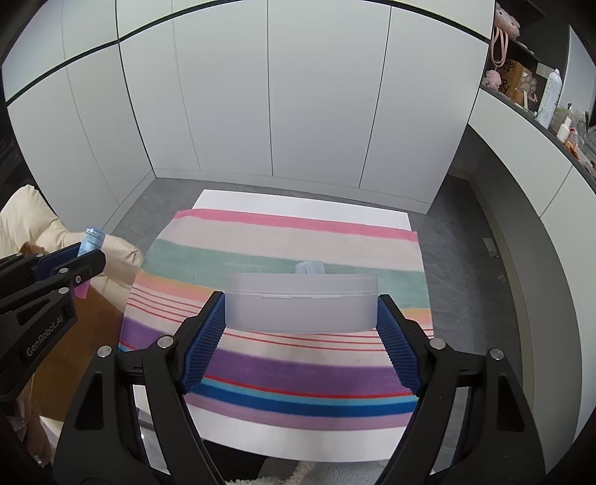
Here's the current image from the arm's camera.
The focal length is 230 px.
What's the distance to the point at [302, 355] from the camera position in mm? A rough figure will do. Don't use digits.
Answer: Three hundred thirty-one millimetres
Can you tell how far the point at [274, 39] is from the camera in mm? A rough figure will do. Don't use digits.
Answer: Six hundred sixty-five millimetres
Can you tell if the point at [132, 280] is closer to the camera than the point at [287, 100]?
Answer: Yes
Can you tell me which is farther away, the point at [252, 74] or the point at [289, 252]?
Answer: The point at [252, 74]
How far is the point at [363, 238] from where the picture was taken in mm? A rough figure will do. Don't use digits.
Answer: Four hundred eighty-seven millimetres
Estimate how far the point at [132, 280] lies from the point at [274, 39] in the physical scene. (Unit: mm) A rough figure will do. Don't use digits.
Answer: Nine hundred sixty millimetres
